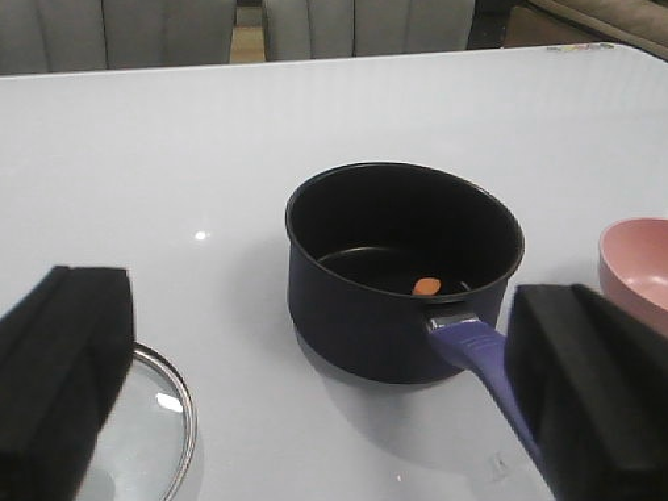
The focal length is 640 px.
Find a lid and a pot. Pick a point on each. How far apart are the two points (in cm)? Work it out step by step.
Lid: pixel (157, 429), depth ≈ 40.5 cm
Pot: pixel (404, 266), depth ≈ 55.2 cm
Offset across the image ≈ 18.9 cm
Depth offset = 55.2 − 40.5 = 14.7 cm
Total distance = √(offset across the image² + depth offset²) = √(18.9² + 14.7²) = 23.9 cm
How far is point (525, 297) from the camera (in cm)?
10.0
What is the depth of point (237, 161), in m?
0.698
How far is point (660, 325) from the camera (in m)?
0.455
